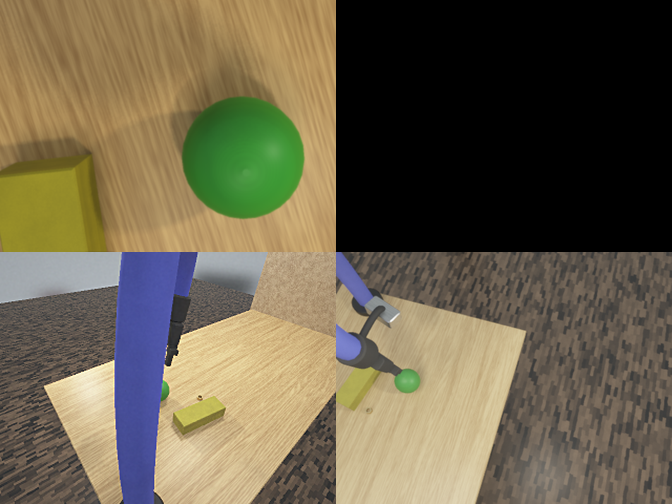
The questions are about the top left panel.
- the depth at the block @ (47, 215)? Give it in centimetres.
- 25.3 centimetres
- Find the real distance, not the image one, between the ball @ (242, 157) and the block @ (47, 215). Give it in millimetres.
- 121 millimetres
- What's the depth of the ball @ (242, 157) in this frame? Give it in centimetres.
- 20.5 centimetres
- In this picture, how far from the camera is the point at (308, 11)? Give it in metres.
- 0.254 metres
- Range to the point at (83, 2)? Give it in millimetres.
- 268 millimetres
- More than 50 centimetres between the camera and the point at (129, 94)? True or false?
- false
